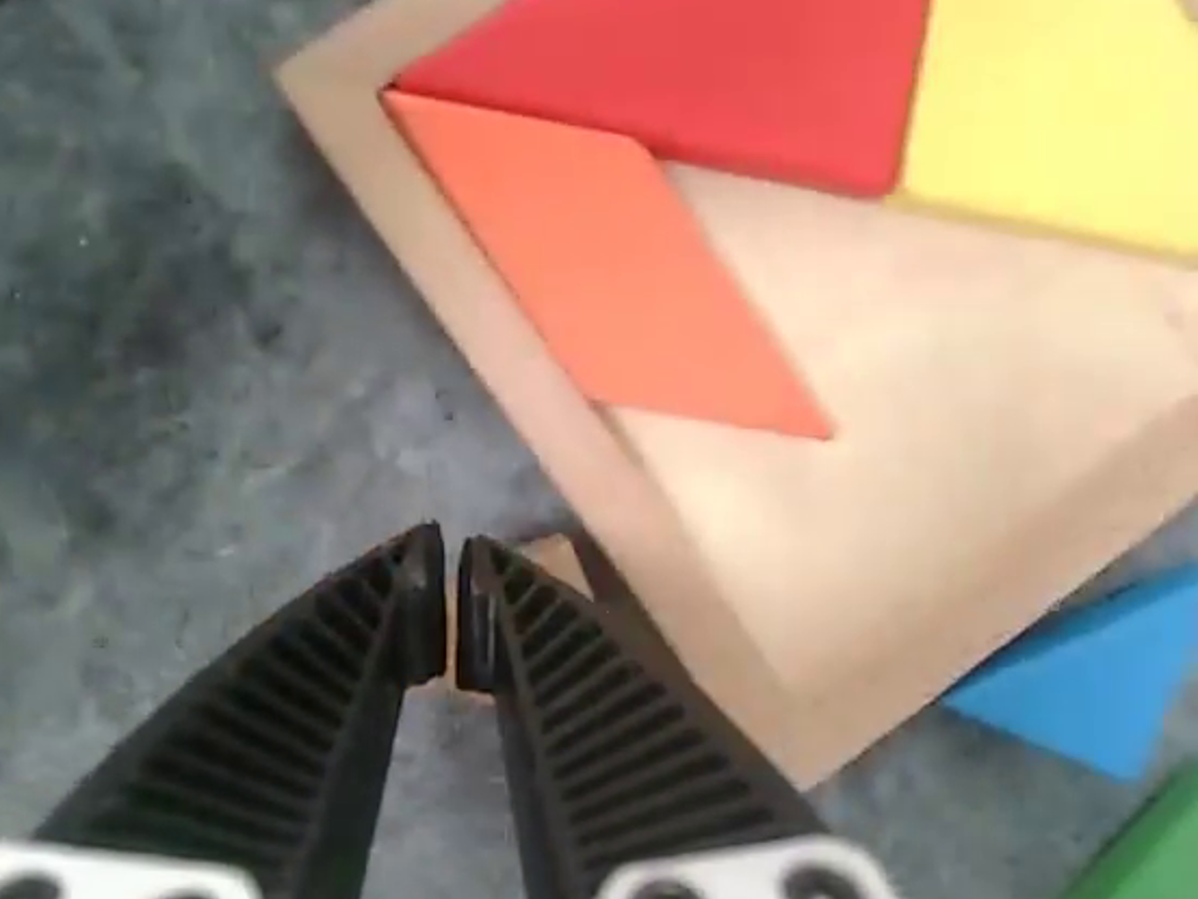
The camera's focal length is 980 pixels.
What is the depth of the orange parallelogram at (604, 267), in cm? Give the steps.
Real span: about 2.6 cm
Edge pixels: (530, 318), (690, 210)
Span in the image = sqrt((690 - 530)^2 + (318 - 210)^2) = 193 px
Depth = focal length * real span / span in the image = 980 * 2.6 / 193 = 13.2 cm
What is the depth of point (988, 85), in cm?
13.8
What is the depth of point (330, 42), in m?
0.13
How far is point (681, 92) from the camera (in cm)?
13.3
